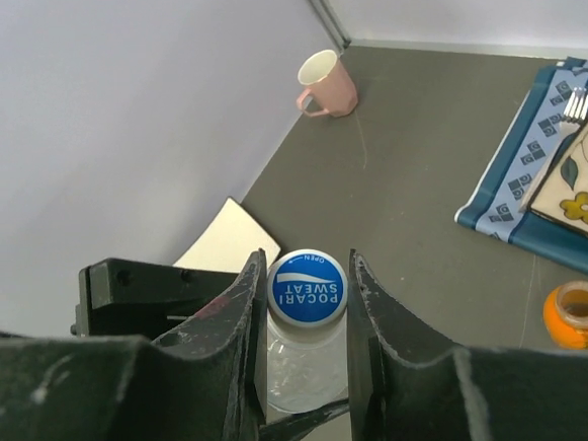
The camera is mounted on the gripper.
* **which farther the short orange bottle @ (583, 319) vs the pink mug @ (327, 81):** the pink mug
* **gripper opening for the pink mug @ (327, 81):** 10 cm
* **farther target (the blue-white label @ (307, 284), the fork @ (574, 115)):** the fork
